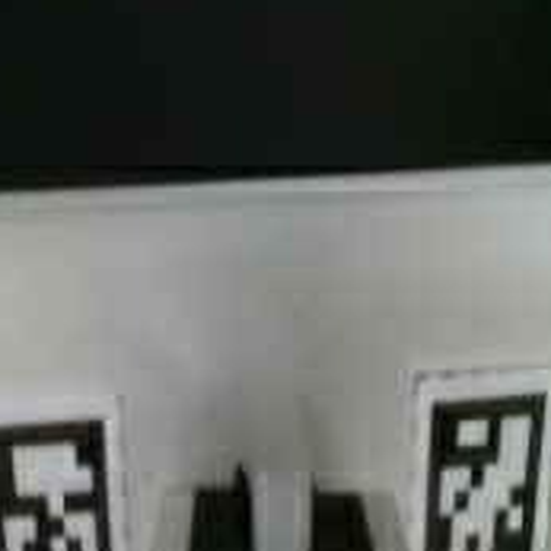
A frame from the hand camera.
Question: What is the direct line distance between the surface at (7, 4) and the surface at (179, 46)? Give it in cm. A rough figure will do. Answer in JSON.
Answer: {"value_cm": 6}

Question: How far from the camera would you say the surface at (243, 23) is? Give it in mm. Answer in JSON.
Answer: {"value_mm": 152}

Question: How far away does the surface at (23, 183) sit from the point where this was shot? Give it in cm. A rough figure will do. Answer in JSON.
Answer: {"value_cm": 17}

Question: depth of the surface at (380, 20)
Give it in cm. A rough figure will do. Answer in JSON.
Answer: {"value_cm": 15}

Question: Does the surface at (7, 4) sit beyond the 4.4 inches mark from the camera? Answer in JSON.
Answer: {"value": true}

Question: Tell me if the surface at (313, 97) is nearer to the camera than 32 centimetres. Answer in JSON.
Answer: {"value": true}

